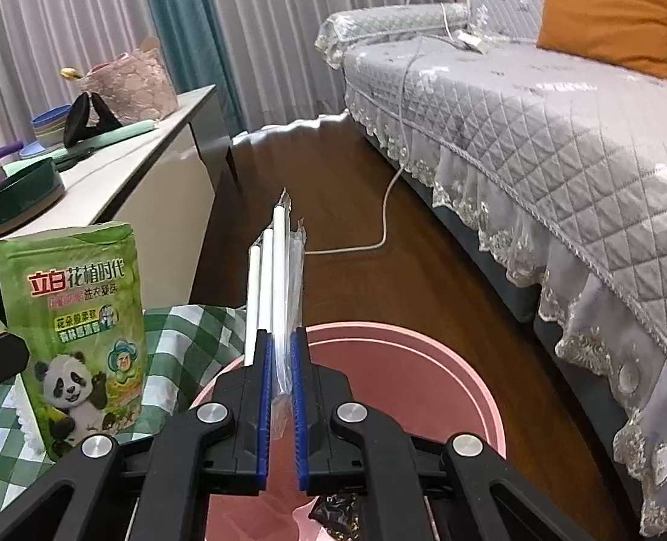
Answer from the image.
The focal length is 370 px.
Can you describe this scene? A gripper with two dark jaws holds a clear plastic packet of thin white sticks above a round bin. A green pouch with a panda on it stands on a checked cloth to the left, near a white cabinet with various items on top. To the right is a sofa with a quilted, lace-trimmed cover, and curtains hang in the background.
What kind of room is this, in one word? Lounge
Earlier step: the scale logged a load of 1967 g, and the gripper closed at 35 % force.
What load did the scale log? The scale logged a load of 1967 g.
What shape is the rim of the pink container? The rim of the pink container is round.
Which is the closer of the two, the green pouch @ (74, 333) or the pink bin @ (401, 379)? green pouch
